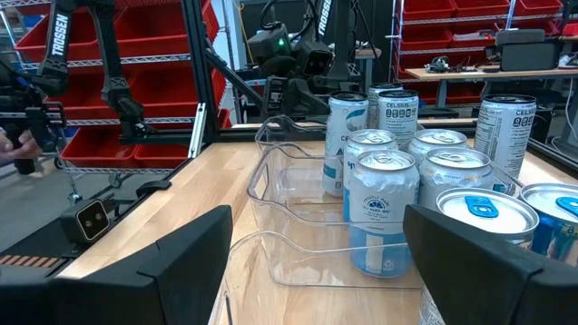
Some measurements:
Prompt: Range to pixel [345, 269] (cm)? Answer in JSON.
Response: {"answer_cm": 32.1}

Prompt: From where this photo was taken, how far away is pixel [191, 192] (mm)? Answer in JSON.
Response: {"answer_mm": 526}

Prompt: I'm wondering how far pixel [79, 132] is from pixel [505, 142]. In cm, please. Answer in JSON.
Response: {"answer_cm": 248.2}

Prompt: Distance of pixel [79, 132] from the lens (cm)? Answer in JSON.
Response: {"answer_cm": 209.1}

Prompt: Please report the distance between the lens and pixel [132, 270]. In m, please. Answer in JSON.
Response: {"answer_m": 0.060}

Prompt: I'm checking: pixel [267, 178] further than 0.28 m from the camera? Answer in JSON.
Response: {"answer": true}

